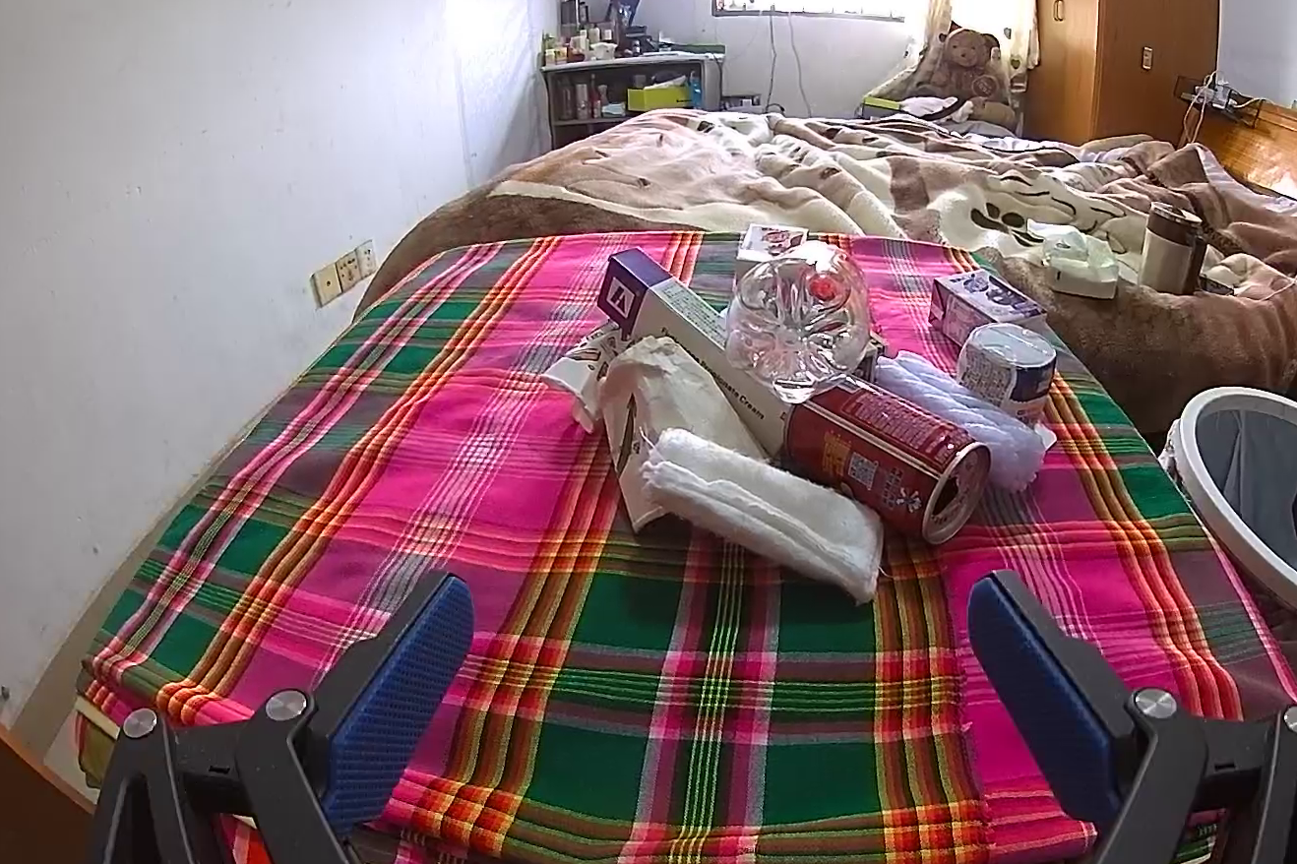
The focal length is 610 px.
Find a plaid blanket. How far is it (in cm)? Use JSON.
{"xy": [661, 711], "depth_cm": 18.6}
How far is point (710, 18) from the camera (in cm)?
240.3
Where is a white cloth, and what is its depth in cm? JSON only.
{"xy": [792, 521], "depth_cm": 22.5}
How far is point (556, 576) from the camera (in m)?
0.240
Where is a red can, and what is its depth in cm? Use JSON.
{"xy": [907, 463], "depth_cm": 23.3}
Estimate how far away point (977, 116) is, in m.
2.224
